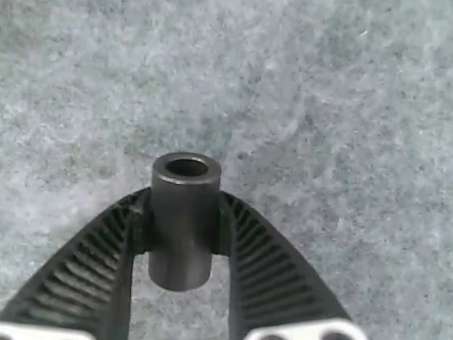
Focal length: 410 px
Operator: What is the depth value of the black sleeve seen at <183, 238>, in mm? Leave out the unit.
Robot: 115
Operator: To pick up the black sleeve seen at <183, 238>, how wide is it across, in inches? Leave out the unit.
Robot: 0.7
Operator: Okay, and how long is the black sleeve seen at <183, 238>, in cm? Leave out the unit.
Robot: 4.1
